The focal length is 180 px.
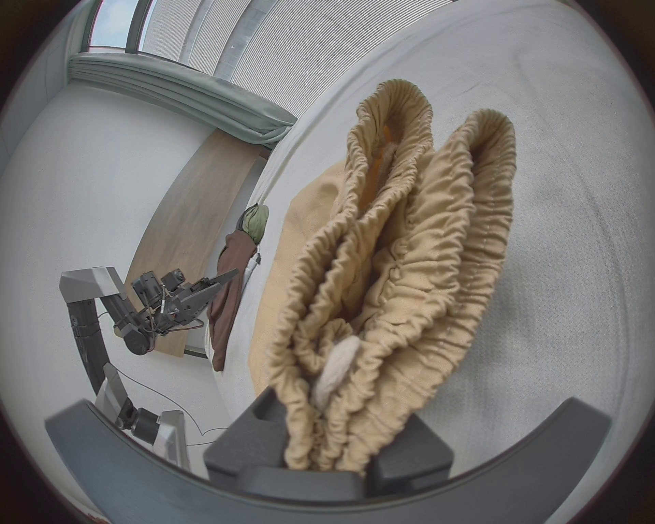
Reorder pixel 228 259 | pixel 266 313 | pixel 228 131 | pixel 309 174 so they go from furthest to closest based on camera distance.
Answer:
1. pixel 228 131
2. pixel 228 259
3. pixel 309 174
4. pixel 266 313

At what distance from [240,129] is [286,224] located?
4.009ft

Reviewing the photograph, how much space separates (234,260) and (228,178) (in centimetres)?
83.7

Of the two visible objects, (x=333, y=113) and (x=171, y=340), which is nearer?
(x=333, y=113)

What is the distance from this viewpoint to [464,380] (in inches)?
2.39

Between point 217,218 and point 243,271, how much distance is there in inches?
27.91

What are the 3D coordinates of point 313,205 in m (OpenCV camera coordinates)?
(-0.015, -0.065, 0.196)

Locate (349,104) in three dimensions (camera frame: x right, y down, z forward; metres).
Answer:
(0.050, -0.347, 0.306)

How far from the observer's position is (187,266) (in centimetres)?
76.6

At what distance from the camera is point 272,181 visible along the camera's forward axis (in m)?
0.57

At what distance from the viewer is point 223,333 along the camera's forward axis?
416 millimetres

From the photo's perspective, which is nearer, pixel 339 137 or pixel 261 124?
pixel 339 137

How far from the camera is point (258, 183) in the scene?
95.2 cm

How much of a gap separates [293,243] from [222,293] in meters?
0.37

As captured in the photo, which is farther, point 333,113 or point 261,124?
point 261,124

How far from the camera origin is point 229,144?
100.4 cm

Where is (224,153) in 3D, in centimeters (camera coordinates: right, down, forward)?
(-69.8, -74.1, 97.7)

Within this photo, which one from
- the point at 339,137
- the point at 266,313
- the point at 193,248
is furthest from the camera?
the point at 193,248

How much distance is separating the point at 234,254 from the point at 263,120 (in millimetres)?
1066

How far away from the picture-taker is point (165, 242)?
0.71 m

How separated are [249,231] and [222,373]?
1.308 ft

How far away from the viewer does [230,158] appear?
3.286ft

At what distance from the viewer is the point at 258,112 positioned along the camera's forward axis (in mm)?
895
